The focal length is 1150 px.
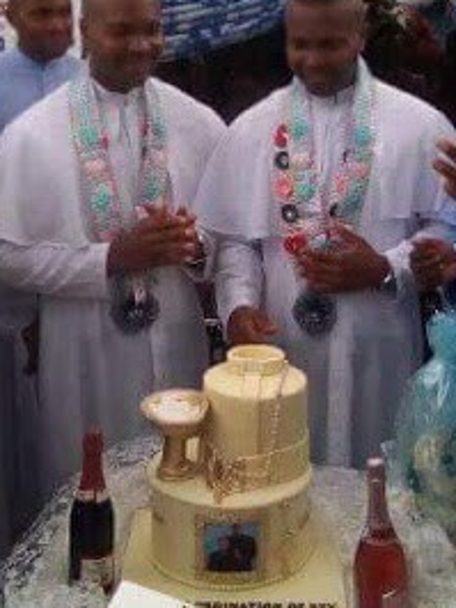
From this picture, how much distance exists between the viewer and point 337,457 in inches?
152

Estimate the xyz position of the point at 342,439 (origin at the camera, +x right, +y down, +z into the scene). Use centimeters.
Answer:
(38, 45, 386)

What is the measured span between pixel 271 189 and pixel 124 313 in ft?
2.11

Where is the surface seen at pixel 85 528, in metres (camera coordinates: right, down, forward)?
(-0.30, 0.48, 2.51)

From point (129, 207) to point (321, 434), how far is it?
102 cm

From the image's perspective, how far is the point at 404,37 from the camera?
774 centimetres

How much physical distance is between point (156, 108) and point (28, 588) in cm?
202

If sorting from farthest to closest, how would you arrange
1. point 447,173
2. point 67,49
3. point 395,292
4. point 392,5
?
point 392,5 > point 67,49 > point 395,292 > point 447,173

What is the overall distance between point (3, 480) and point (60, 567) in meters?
1.70

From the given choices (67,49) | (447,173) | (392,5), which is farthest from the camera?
(392,5)

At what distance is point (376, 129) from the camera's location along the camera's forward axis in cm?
389

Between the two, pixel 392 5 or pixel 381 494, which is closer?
pixel 381 494

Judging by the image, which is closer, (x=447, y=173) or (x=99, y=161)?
(x=447, y=173)

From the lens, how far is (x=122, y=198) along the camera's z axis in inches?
156

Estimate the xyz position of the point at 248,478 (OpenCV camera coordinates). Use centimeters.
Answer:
(4, 36, 243)

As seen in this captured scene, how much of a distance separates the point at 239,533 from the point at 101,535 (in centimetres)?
31

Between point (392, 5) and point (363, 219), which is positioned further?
point (392, 5)

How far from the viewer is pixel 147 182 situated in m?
3.98

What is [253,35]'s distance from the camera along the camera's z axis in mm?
7903

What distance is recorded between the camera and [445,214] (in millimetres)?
3872

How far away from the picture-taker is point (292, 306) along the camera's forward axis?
12.7 feet

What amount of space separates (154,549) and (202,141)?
6.39 ft

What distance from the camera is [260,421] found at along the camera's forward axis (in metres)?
2.38
